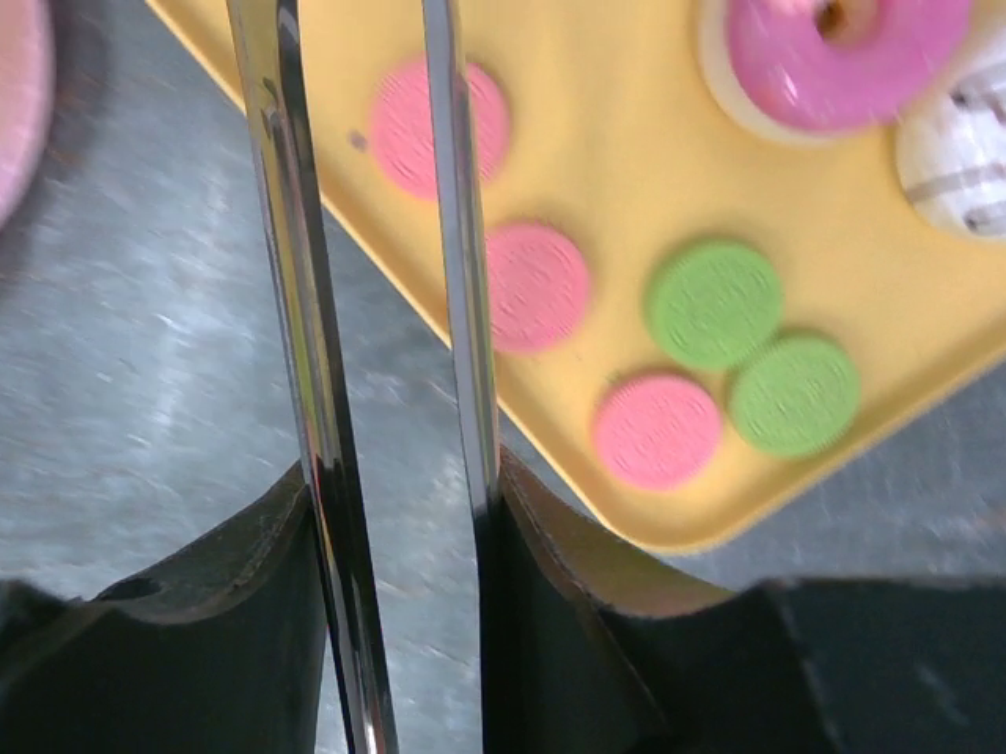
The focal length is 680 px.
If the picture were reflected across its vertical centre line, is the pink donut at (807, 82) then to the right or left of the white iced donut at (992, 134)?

right

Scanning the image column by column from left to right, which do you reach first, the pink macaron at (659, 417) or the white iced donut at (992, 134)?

the pink macaron

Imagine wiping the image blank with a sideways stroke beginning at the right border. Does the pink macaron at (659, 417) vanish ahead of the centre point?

yes

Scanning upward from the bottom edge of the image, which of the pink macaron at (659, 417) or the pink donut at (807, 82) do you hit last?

the pink donut

